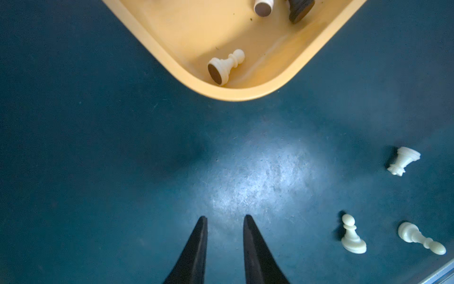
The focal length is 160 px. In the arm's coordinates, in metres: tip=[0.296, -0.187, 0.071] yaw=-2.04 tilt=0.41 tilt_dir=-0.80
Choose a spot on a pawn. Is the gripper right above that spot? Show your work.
Pawn: at (353, 244)
Spot straight below the gripper: (216, 188)
Error right in the picture ≈ 0.142 m
Error up in the picture ≈ -0.059 m
Picture right, in the arm's axes = (cos(yaw), sin(yaw)) = (cos(-2.04), sin(-2.04)) = (-0.452, -0.892)
Picture up, in the arm's axes = (-sin(yaw), cos(yaw)) = (0.892, -0.452)
Move = error right × picture right + error up × picture up = 0.142 × (-0.452, -0.892) + (-0.059) × (0.892, -0.452) = (-0.117, -0.100) m
Target = tip + move = (0.296, -0.187) + (-0.117, -0.100) = (0.179, -0.287) m
Distance to move = √((-0.117)² + (-0.100)²) = 0.154 m
Lined up (within 0.02 m)? 0.154 ≥ 0.02, so no
